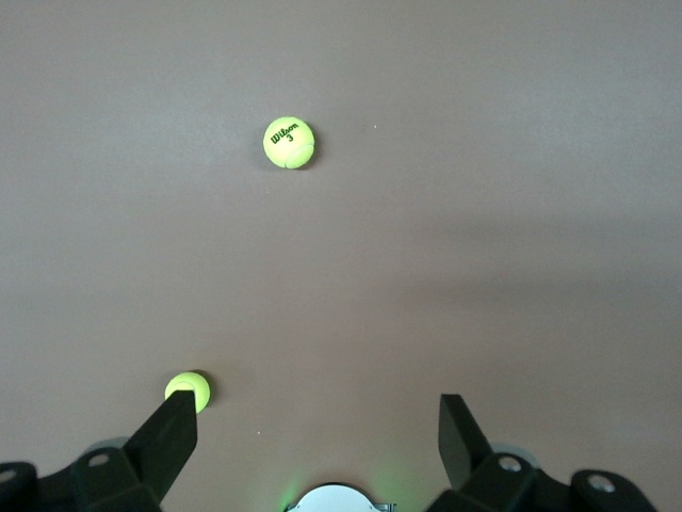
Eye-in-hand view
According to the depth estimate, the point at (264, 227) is 629 mm from the camera.
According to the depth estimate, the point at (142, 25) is 574 mm from the camera.
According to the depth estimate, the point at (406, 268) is 636 mm from the camera.
